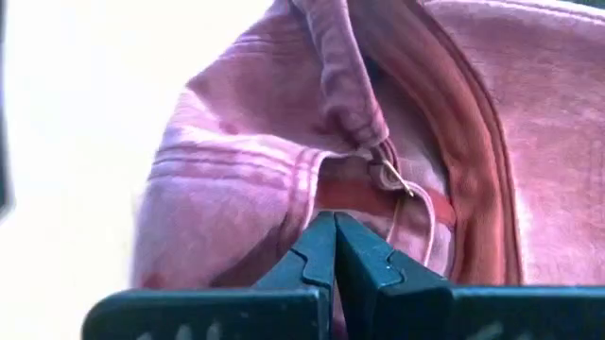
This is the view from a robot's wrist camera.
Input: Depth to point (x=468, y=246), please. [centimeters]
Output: 12.0 cm
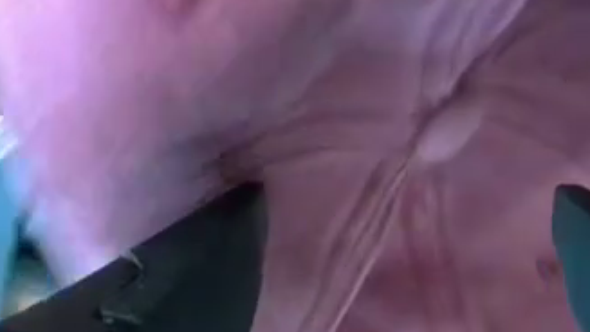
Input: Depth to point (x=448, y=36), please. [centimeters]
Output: 11.0 cm
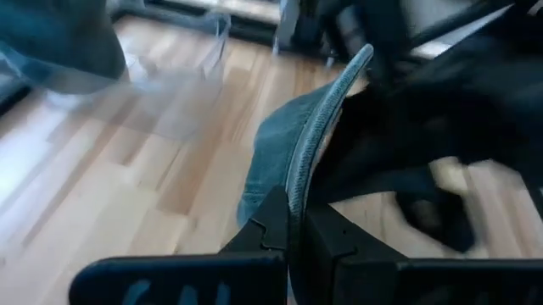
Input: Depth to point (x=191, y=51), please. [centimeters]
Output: 53.3 cm
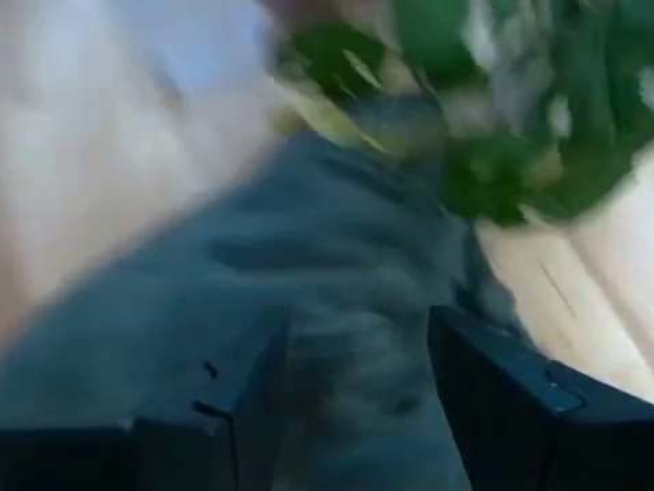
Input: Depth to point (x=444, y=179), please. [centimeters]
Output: 14.4 cm
